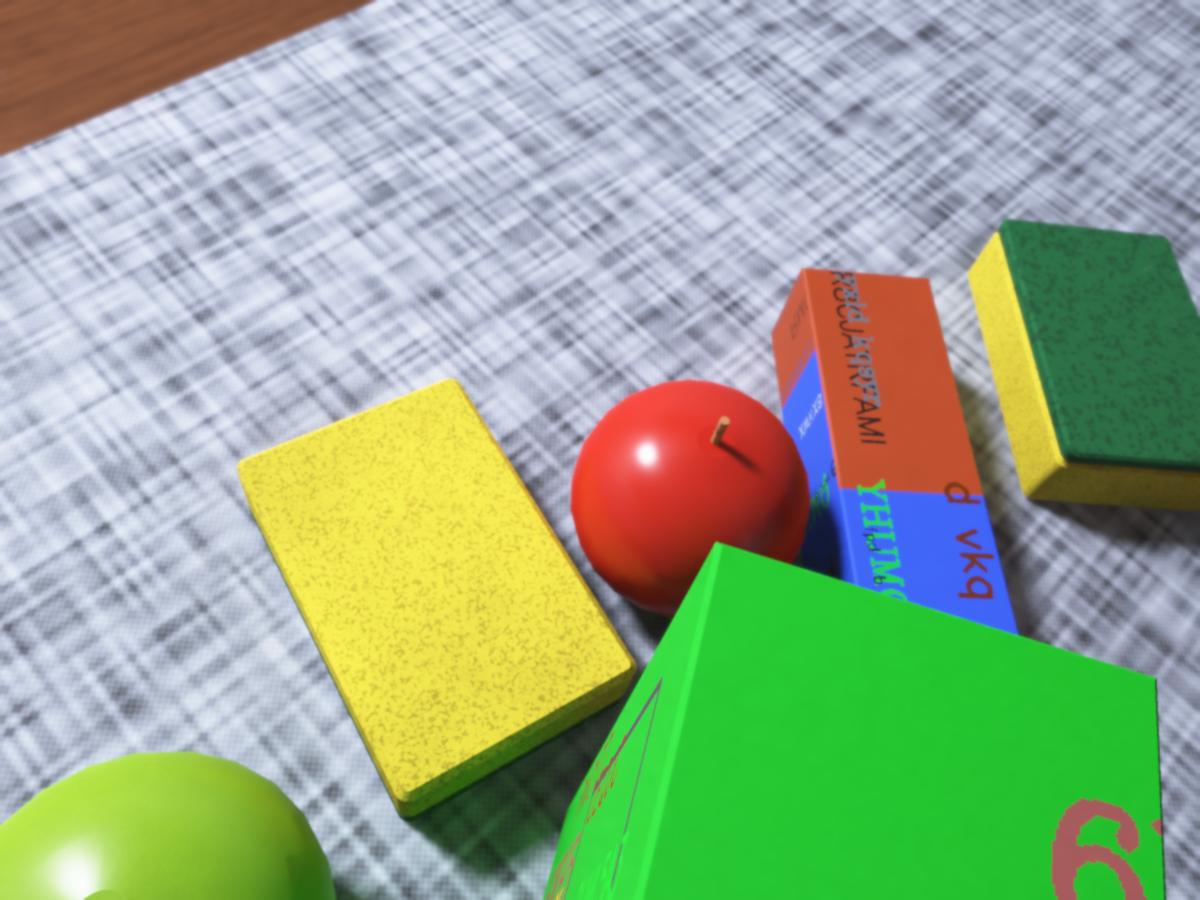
**Checking: how far is the sponge @ (1093, 363) from my camera right now?**
34.1 centimetres.

**Checking: how far is the point at (608, 741) from my camera right now?**
20.3 centimetres.

**Checking: how far is the point at (1105, 827) from my camera right now?**
11.6 centimetres.

**Checking: how far is the point at (598, 189) from my camera right now?**
39.5 centimetres.

